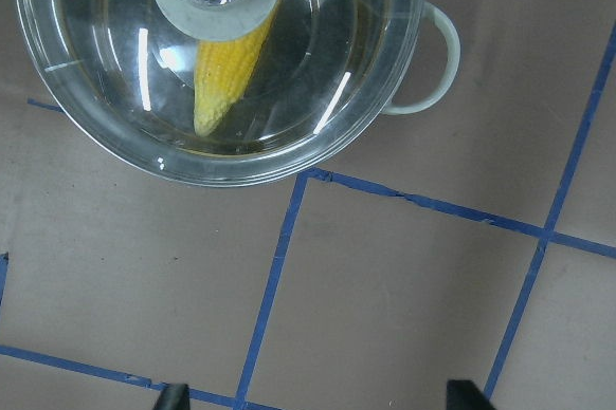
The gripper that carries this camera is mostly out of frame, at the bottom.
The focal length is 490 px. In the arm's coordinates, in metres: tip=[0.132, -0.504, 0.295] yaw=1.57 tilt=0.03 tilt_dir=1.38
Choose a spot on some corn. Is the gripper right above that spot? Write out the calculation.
Corn: at (224, 63)
Where the gripper would land: (283, 246)
Gap right in the image ≈ -0.040 m
Gap up in the image ≈ 0.146 m
Image right, in the arm's axes = (cos(yaw), sin(yaw)) = (cos(1.57), sin(1.57)) = (0.001, 1.000)
Image up, in the arm's axes = (-sin(yaw), cos(yaw)) = (-1.000, 0.001)
Move = gap right * image right + gap up * image up = -0.040 * (0.001, 1.000) + 0.146 * (-1.000, 0.001) = (-0.146, -0.040) m
New position = tip + move = (0.132, -0.504) + (-0.146, -0.040) = (-0.014, -0.544) m
Distance to move = sqrt((-0.146)^2 + (-0.040)^2) = 0.151 m
Lined up (within 0.02 m)? 0.151 >= 0.02, so no
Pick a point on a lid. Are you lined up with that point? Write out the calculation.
Lid: at (252, 108)
Where the gripper would land: (283, 246)
Gap right in the image ≈ -0.024 m
Gap up in the image ≈ 0.122 m
Image right, in the arm's axes = (cos(yaw), sin(yaw)) = (cos(1.57), sin(1.57)) = (0.001, 1.000)
Image up, in the arm's axes = (-sin(yaw), cos(yaw)) = (-1.000, 0.001)
Move = gap right * image right + gap up * image up = -0.024 * (0.001, 1.000) + 0.122 * (-1.000, 0.001) = (-0.122, -0.024) m
New position = tip + move = (0.132, -0.504) + (-0.122, -0.024) = (0.010, -0.528) m
Distance to move = sqrt((-0.122)^2 + (-0.024)^2) = 0.124 m
Lined up (within 0.02 m)? 0.124 >= 0.02, so no
